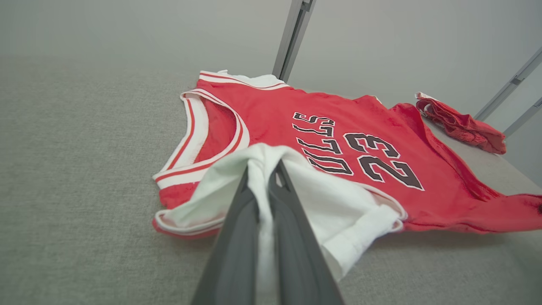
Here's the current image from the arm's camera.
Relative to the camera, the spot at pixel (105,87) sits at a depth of 0.264 metres.
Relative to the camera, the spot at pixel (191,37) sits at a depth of 0.587 metres.
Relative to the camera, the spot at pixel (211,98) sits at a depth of 0.276 metres.
